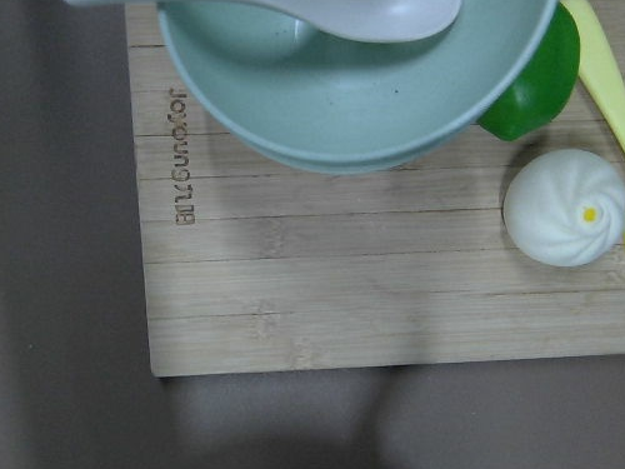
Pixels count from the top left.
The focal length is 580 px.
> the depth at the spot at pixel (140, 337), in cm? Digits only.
32.1
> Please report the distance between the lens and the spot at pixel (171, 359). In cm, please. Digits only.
31.4
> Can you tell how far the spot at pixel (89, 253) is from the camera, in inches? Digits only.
12.3
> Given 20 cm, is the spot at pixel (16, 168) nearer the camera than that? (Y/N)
N
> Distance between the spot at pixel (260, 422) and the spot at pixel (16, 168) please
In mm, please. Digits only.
195
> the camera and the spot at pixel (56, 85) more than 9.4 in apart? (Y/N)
Y
